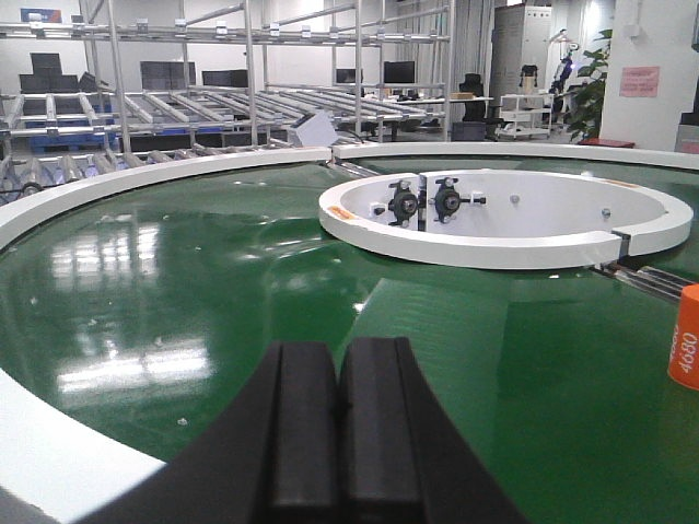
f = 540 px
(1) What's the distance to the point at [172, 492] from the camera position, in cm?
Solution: 7 cm
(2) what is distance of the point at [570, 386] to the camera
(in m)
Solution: 0.45 m
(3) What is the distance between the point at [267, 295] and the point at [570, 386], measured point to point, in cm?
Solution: 33 cm
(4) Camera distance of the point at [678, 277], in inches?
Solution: 27 in
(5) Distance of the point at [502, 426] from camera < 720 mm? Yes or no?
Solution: yes
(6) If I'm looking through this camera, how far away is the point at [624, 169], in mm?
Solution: 1432 mm
